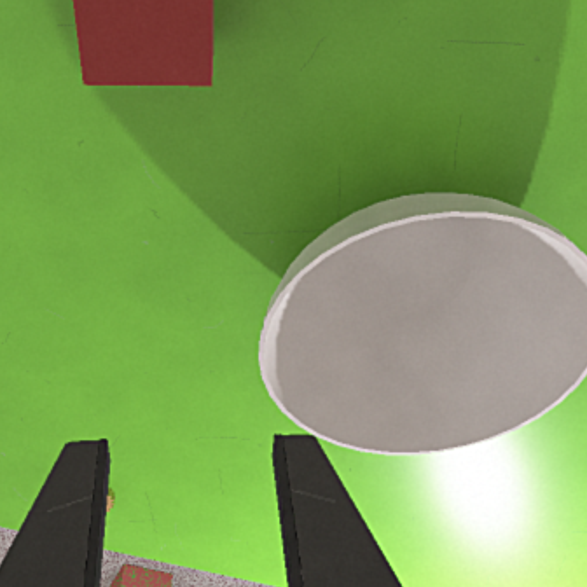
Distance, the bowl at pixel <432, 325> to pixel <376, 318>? 1.5 inches
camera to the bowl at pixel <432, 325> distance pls 19.5 inches
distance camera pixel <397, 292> 18.7 inches
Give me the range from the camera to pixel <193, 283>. 18.3 inches
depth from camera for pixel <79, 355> 19.7 inches
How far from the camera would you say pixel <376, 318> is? 19.3 inches
